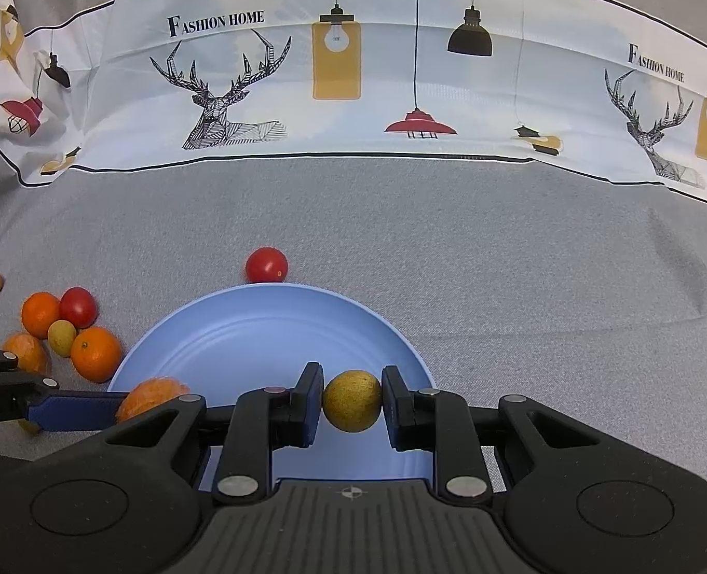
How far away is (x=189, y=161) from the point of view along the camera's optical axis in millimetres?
387

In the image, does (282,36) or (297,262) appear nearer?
(297,262)

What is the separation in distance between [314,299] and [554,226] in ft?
0.77

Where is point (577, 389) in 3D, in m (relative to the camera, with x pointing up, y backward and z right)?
(-0.072, -0.233, 0.156)

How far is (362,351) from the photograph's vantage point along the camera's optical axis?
0.801 ft

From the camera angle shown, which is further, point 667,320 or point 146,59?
point 146,59

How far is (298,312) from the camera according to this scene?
0.844 feet

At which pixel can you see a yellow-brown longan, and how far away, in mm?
(352, 400), 129 mm

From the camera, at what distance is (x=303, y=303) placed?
0.840 feet

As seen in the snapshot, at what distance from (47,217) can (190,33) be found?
0.964 ft

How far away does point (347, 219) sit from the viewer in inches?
12.96

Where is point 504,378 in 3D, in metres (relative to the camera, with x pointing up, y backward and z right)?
(-0.061, -0.241, 0.100)

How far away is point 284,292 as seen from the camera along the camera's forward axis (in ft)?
0.84

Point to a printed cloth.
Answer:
(356, 90)

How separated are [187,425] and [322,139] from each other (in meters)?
0.38

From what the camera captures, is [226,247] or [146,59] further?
[146,59]

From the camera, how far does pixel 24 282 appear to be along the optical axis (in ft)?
0.92

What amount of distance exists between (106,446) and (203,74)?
523 mm

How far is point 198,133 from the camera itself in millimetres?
428
